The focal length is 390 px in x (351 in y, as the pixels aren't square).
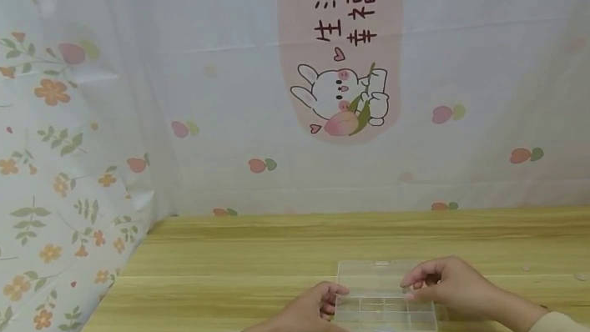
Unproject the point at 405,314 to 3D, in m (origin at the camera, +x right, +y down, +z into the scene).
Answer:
(0.152, 0.226, 0.507)

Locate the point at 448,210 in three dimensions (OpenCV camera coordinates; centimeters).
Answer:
(29.0, 9.3, 71.9)

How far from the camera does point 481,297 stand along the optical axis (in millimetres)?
410

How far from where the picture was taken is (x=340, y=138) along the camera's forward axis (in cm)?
65.6

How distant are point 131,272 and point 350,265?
38.4cm

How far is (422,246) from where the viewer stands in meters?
0.642

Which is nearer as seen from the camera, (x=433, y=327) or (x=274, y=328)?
(x=274, y=328)

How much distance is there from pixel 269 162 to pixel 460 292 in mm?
401

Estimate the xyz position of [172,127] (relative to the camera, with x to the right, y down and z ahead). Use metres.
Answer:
(-0.207, -0.071, 0.694)

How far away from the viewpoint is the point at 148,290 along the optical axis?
633 millimetres

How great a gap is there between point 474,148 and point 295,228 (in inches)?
13.71

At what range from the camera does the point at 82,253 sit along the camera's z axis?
1.998ft

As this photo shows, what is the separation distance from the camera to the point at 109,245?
67.4 cm

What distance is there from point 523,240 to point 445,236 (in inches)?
4.88

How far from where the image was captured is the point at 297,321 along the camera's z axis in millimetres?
455

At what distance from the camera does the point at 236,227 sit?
2.485ft

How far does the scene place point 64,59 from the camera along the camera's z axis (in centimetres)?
56.6

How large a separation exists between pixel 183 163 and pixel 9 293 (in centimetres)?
33.5

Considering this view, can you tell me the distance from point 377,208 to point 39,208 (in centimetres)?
54.2
